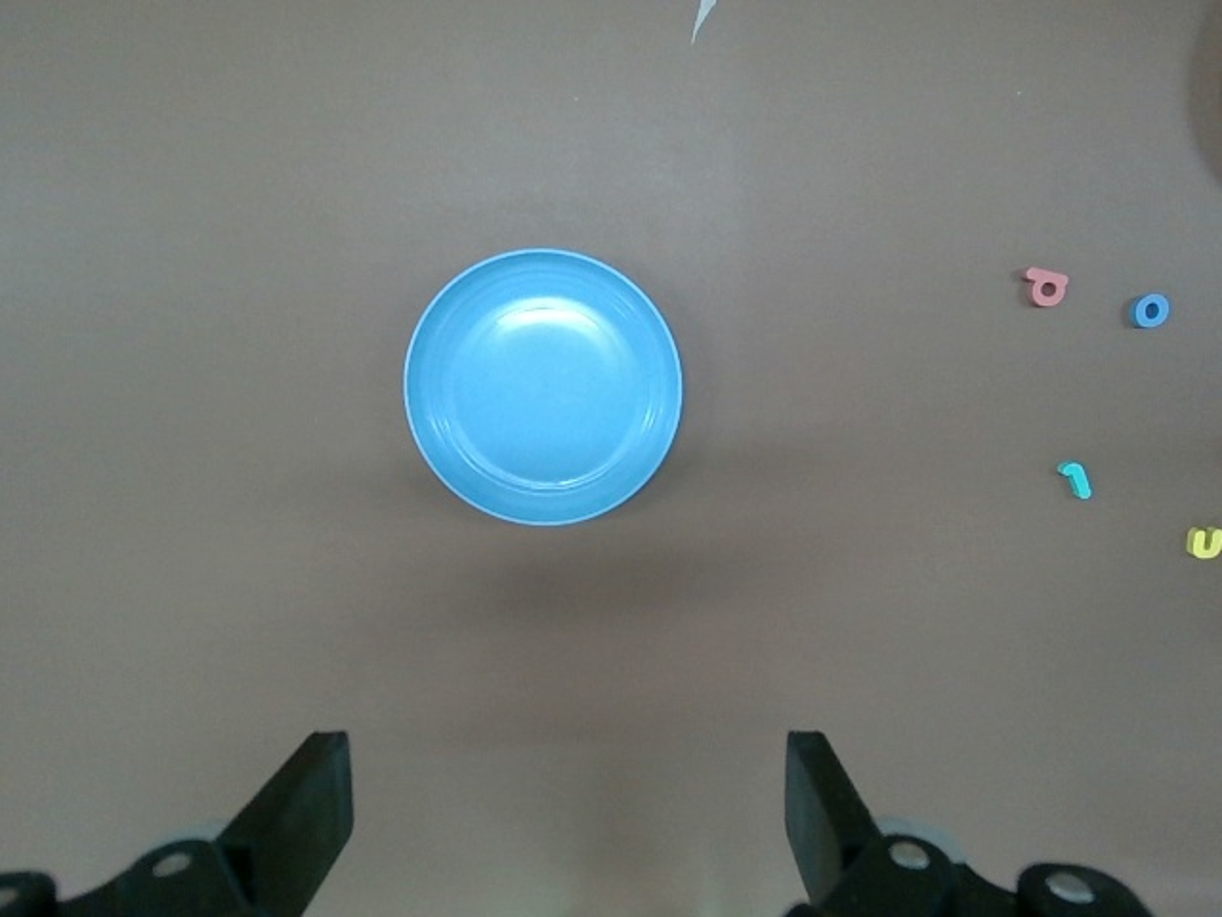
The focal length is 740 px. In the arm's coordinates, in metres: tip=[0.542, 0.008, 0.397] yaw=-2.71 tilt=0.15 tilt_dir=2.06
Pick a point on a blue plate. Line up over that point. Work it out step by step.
Blue plate: at (541, 373)
Where the gripper would land: (597, 422)
Gap right in the picture ≈ -0.041 m
Gap up in the picture ≈ 0.036 m
Picture right, in the arm's axes = (cos(yaw), sin(yaw)) = (cos(-2.71), sin(-2.71)) = (-0.908, -0.418)
Picture up, in the arm's axes = (-sin(yaw), cos(yaw)) = (0.418, -0.908)
Move = gap right × picture right + gap up × picture up = -0.041 × (-0.908, -0.418) + 0.036 × (0.418, -0.908) = (0.052, -0.016) m
Goal = tip + move = (0.542, 0.008) + (0.052, -0.016) = (0.594, -0.008) m
Length of the move = √(0.052² + (-0.016)²) = 0.054 m
Lined up already (within 0.02 m)? 0.054 ≥ 0.02, so no
